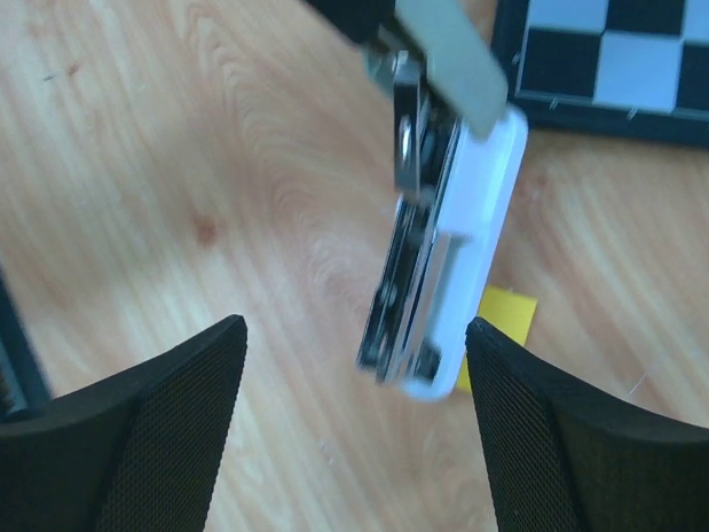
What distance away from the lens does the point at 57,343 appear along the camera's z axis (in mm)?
274

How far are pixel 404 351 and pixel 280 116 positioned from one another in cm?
16.4

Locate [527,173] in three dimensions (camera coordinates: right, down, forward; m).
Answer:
(0.088, -0.047, 0.246)

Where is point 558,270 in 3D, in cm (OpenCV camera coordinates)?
(10.0, 0.2, 23.8)

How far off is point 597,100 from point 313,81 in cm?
14.6

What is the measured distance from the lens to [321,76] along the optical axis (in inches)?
10.63

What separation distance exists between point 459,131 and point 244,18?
0.649 feet

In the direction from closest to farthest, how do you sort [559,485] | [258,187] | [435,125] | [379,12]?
[559,485] → [379,12] → [435,125] → [258,187]

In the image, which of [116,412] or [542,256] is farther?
[542,256]

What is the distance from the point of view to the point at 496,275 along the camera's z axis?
0.795 feet

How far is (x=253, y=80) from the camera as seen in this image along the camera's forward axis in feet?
0.905

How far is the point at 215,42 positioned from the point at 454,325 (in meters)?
0.218

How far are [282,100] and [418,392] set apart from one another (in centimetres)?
17.9

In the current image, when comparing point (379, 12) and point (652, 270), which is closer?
point (379, 12)

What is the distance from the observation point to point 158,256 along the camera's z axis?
272mm

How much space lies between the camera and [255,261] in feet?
0.862

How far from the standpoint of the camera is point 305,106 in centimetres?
26.9

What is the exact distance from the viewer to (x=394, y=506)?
23.7cm

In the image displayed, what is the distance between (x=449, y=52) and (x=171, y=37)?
225mm

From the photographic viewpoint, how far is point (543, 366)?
103mm

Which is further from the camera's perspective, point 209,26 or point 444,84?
point 209,26

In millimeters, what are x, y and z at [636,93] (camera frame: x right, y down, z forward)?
(131, -80, 222)

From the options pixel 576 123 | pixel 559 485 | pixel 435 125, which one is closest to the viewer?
pixel 559 485
